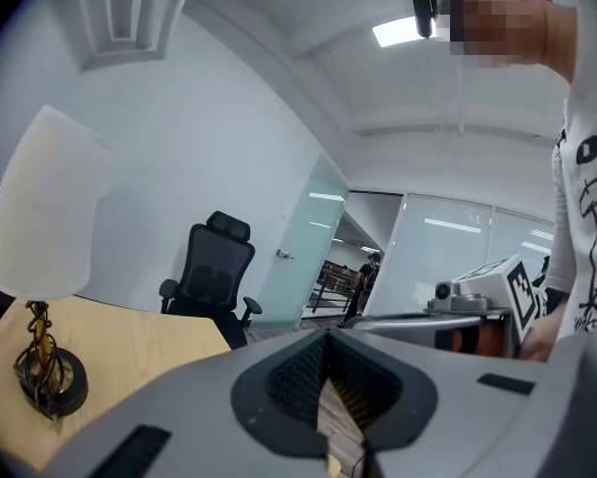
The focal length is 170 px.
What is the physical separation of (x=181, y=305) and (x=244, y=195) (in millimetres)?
1065

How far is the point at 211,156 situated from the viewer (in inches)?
51.63

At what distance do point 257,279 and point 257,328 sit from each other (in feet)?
2.16

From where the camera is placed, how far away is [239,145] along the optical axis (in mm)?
1433

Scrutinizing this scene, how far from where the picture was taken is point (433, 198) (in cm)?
165.7

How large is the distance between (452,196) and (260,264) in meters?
2.37

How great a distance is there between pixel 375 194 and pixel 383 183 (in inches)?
7.93

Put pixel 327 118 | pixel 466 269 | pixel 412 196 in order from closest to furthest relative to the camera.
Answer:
pixel 466 269
pixel 412 196
pixel 327 118

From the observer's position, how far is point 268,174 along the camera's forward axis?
1692 millimetres

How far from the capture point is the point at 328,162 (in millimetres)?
2161

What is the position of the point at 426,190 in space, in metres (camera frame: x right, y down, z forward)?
(1.590, -0.641, 1.740)

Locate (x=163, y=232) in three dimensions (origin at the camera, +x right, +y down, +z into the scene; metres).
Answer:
(-1.074, -0.057, 1.196)

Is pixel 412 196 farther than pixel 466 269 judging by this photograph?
Yes

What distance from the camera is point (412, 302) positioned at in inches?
59.03

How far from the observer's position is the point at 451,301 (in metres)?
0.12

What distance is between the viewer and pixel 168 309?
955 millimetres

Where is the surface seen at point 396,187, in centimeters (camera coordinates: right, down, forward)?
(130.9, -71.2, 202.3)

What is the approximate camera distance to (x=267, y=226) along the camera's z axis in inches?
71.60

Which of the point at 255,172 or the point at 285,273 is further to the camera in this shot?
the point at 285,273

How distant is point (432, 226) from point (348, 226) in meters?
2.00

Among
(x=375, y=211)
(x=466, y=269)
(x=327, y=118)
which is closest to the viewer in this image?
(x=466, y=269)

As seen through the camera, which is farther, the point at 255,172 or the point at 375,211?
the point at 375,211

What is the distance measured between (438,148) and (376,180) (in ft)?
3.33
